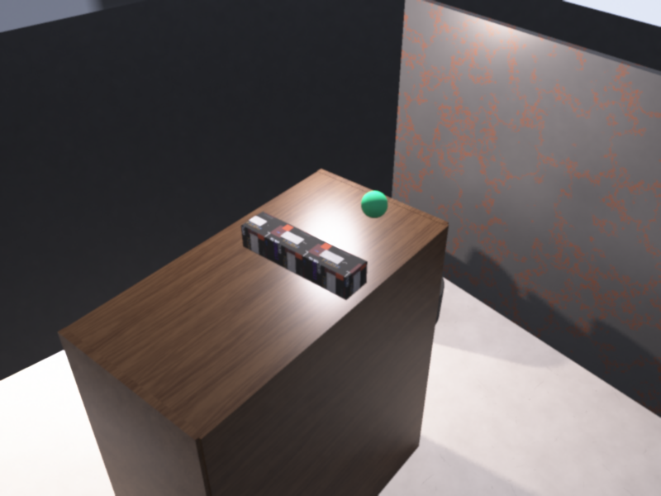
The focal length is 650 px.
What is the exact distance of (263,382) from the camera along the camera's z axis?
0.716 metres

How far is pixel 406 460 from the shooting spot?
124.7 cm

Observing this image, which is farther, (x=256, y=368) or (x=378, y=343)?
(x=378, y=343)

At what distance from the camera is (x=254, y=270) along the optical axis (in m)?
0.869

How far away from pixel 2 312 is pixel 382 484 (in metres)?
1.886

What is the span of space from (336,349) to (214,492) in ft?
0.724

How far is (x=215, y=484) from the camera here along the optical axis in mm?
713

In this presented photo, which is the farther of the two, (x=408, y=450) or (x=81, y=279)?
(x=81, y=279)

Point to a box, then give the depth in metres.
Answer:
(305,255), 0.835 metres

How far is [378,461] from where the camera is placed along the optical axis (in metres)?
1.118

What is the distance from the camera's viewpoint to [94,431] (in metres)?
0.885

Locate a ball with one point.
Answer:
(374, 204)

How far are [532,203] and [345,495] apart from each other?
90.9 cm

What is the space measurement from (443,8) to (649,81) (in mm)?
541

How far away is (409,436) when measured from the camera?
120.0 centimetres

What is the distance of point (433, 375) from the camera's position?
4.649ft

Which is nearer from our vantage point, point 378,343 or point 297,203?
point 378,343

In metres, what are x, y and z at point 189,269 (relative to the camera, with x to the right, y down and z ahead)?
(-0.188, 0.028, 0.872)

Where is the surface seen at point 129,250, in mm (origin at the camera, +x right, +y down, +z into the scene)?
(-865, 9, 2809)
